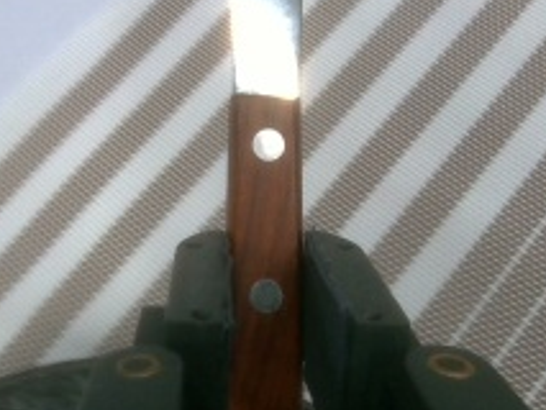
sensor-to-placemat at pixel column 503, row 162 distance: 18.7 centimetres
Euclidean the placemat at pixel column 503, row 162–the steel blade at pixel column 267, row 8: 12.2 centimetres
pixel column 388, row 265 to pixel column 529, row 252 dist: 4.3 centimetres
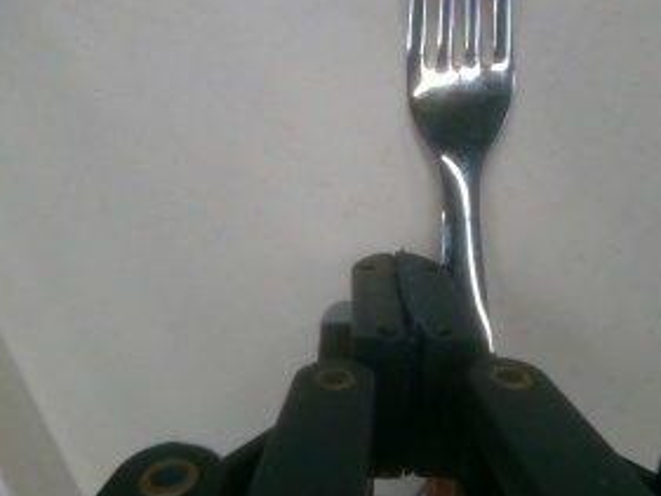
sensor-to-pixel column 88, row 130 distance: 13.9 centimetres
Euclidean the fork at pixel column 462, row 106–pixel column 97, row 153: 9.5 centimetres
pixel column 288, row 285 to pixel column 509, row 447 dist: 7.4 centimetres
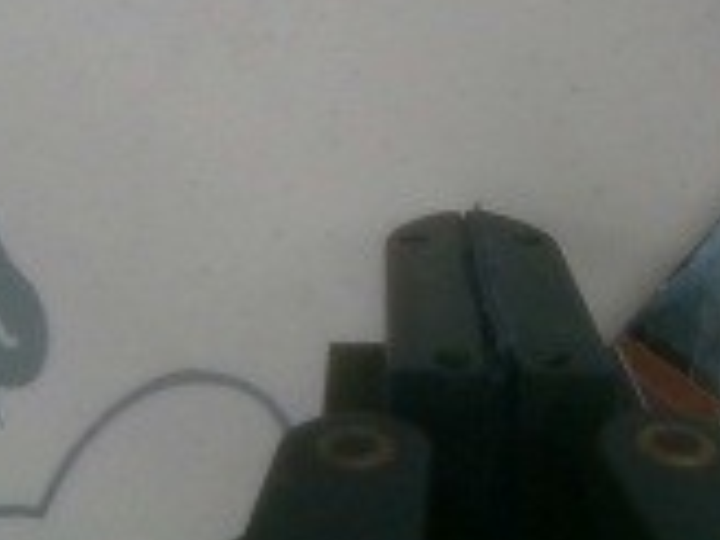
sensor-to-pixel column 647, row 182 distance: 11.1 centimetres
Euclidean pixel column 98, row 186–pixel column 37, row 221: 0.9 centimetres
pixel column 515, row 397 to pixel column 147, row 234 dist: 6.3 centimetres
